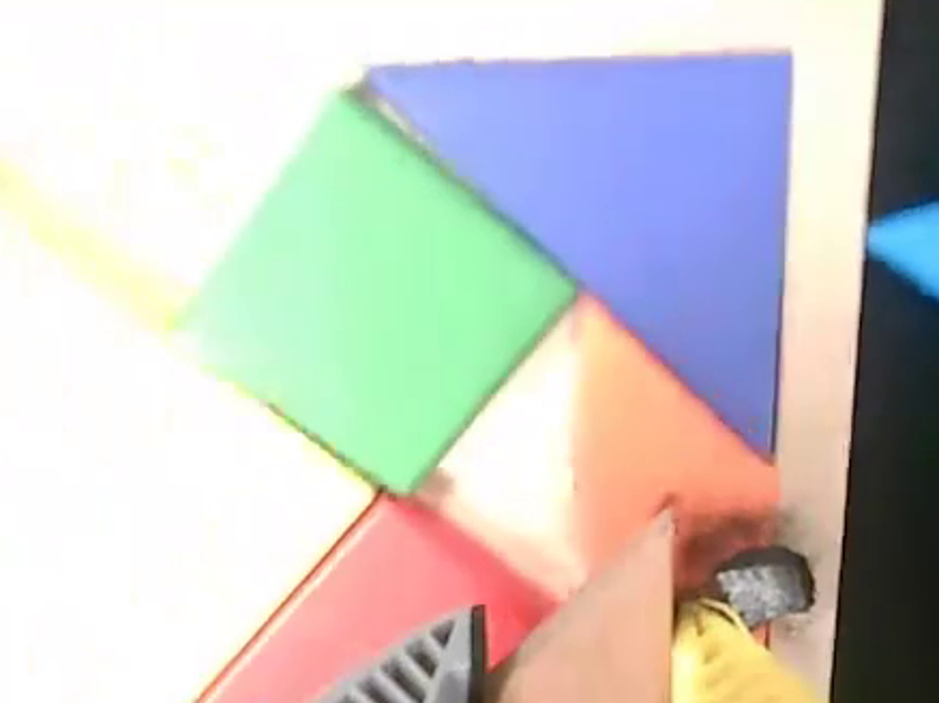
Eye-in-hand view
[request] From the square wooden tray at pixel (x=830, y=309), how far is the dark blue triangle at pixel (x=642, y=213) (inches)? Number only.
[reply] 1.0
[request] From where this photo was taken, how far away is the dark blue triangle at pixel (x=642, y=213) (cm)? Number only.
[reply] 11.2
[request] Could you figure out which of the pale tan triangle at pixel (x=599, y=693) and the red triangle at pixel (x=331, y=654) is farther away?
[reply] red triangle
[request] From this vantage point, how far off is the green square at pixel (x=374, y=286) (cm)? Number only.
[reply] 11.9
